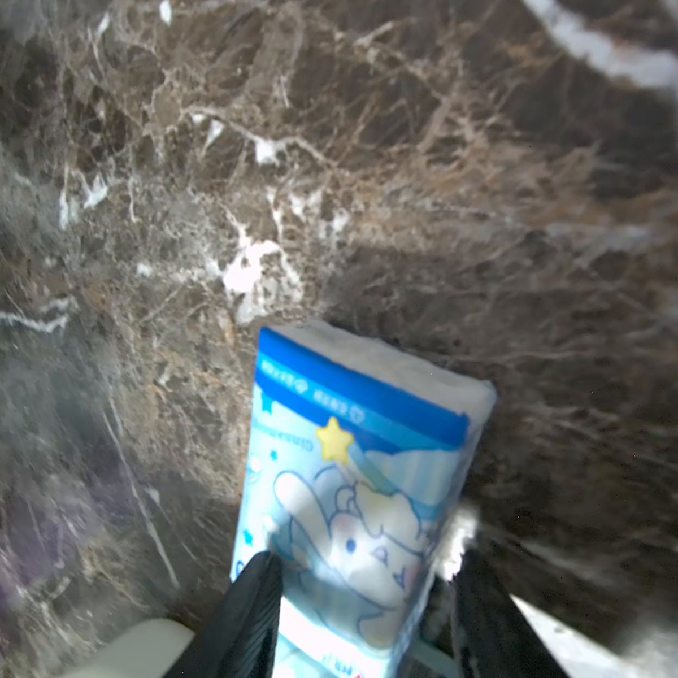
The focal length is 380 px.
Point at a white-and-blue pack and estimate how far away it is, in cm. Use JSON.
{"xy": [368, 422], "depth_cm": 7.6}
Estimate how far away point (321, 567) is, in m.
0.086
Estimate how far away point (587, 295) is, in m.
0.077
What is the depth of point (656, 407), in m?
0.074
